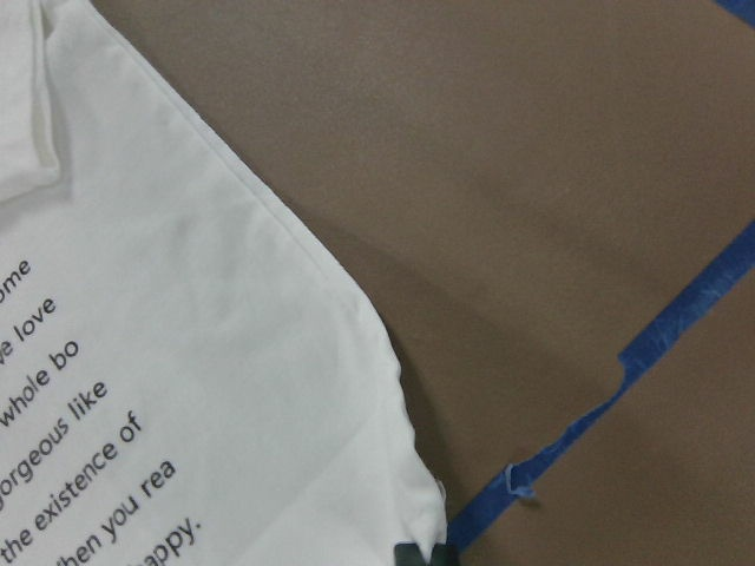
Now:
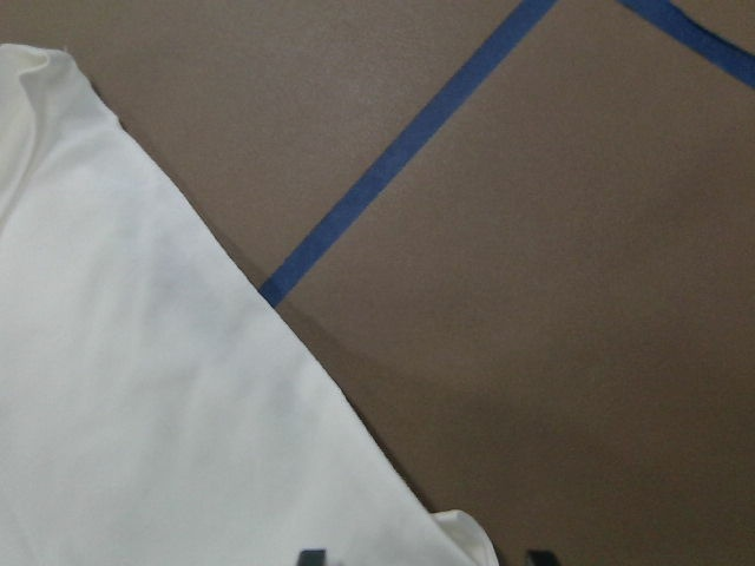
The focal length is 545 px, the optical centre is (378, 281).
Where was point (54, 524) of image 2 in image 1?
out of view
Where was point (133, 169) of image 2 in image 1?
out of view
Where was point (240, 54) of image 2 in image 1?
out of view
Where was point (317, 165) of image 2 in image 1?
out of view
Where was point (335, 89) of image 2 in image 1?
out of view
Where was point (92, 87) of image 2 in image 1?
out of view
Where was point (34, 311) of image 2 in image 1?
out of view
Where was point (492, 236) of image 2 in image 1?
out of view
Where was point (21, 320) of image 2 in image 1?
out of view
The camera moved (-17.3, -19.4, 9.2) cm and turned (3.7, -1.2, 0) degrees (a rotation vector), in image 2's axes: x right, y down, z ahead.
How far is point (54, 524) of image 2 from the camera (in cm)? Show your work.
Same point in image 1: out of view, so can't triangulate
Estimated depth ~ 21.2 cm
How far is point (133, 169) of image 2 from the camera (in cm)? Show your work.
Same point in image 1: out of view, so can't triangulate
Estimated depth ~ 22.9 cm
